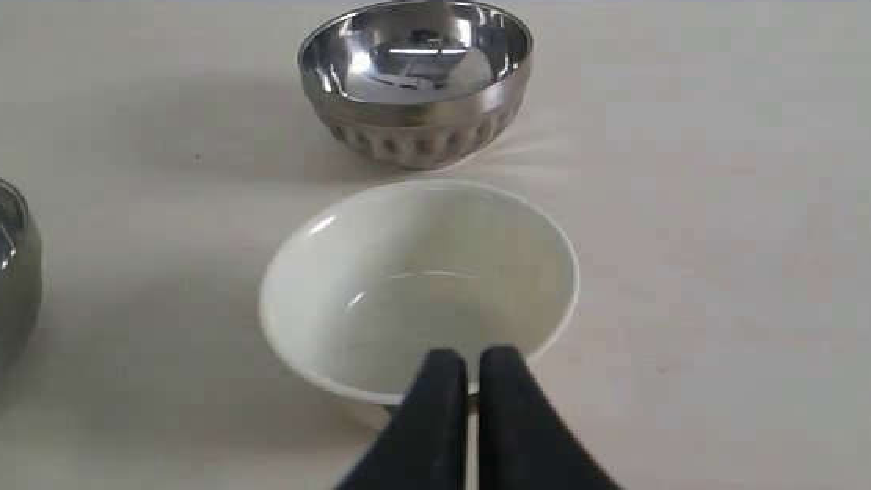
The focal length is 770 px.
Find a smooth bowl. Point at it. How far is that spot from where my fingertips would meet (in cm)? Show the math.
Where the fingertips would meet: at (474, 401), depth ~ 12.0 cm
Smooth bowl: at (2, 275), depth ~ 31.4 cm
Ahead = object depth - fingertip depth = 31.4 - 12.0 = 19.4 cm
Right of the fingertips ~ -19.0 cm
Down from the fingertips ~ 0.0 cm
Distance = sqrt(ahead**2 + right**2 + down**2) = sqrt(19.4**2 + (-19.0)**2 + 0.0**2) = 27.2 cm
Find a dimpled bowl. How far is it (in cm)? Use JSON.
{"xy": [415, 80], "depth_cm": 49.4}
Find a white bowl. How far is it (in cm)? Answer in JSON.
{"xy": [419, 285], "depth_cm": 37.8}
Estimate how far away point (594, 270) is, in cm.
38.6
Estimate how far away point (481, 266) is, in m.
0.368
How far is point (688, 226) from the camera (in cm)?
41.1
